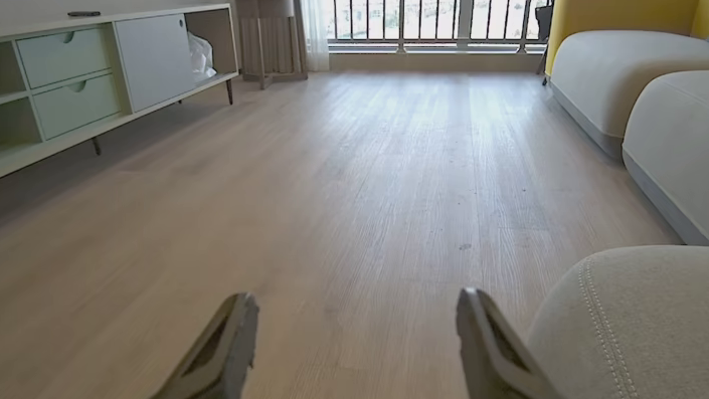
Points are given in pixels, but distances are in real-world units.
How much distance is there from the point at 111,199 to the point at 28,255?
34.7 centimetres

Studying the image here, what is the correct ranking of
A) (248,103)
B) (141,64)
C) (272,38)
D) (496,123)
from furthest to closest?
(272,38) → (248,103) → (496,123) → (141,64)

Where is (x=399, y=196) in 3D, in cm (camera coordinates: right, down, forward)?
(13.5, -0.7, 149.8)

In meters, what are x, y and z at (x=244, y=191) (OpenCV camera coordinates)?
(-0.345, -0.023, 1.570)

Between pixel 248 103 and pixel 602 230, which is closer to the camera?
pixel 602 230

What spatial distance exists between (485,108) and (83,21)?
176.3 cm

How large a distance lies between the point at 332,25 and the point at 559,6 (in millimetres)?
1640

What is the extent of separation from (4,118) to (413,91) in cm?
201.3

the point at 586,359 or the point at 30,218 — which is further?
the point at 30,218

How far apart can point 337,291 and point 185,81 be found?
4.996 feet

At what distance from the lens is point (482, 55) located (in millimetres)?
3462

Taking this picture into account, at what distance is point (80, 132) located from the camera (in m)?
1.615

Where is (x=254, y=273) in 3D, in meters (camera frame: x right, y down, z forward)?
(-0.224, 0.168, 1.111)

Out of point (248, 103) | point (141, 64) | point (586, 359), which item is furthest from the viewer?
point (248, 103)

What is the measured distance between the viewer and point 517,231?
1265 mm

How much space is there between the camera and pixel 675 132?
1.188 m

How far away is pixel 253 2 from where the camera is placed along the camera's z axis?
3114 mm

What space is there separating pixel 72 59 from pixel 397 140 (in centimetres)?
116.6

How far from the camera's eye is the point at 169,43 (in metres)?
2.046

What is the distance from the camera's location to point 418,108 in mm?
2548

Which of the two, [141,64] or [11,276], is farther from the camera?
[141,64]

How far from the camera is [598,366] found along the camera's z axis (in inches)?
14.49

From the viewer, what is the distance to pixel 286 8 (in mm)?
3168
